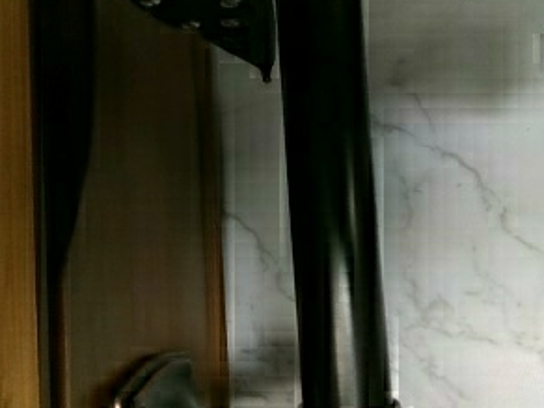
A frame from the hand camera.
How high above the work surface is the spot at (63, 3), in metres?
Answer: It's 0.118 m up.
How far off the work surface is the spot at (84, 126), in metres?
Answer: Its height is 0.110 m.
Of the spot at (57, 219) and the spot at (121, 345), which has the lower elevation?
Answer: It's the spot at (121, 345).
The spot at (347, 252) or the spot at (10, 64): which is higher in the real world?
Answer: It's the spot at (10, 64).
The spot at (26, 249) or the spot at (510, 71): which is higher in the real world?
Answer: It's the spot at (26, 249).
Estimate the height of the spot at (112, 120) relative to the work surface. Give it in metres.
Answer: It's 0.095 m up.
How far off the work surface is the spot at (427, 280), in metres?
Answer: It's 0.000 m up.
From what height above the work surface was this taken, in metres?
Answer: It's 0.219 m up.
